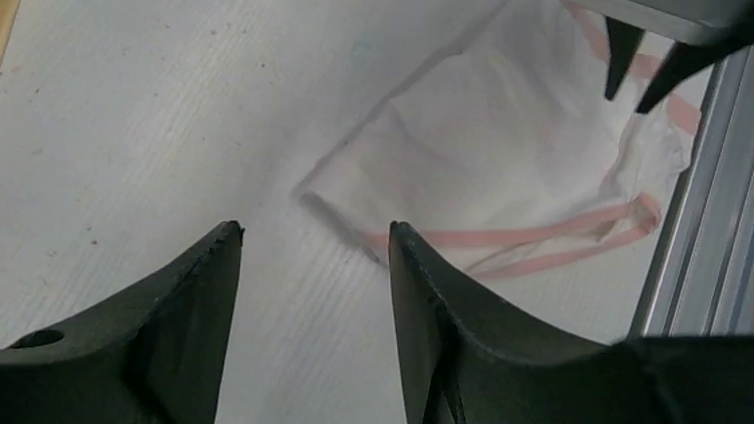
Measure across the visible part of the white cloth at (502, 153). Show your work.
Actual size ≈ 14.7 cm
Endpoints: (430, 69), (588, 254)
Size in pixels = sqrt((588 - 430)^2 + (254 - 69)^2) = 243 px
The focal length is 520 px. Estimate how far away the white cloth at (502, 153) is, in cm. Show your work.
Distance from the camera = focal length * actual size / size in pixels = 520 * 14.7 / 243 = 31.5 cm
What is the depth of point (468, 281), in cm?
10.0
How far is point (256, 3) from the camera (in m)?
0.28
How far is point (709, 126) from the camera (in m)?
0.35
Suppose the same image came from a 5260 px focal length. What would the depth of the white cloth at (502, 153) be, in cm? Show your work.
Distance from the camera = focal length * actual size / size in pixels = 5260 * 14.7 / 243 = 318.2 cm
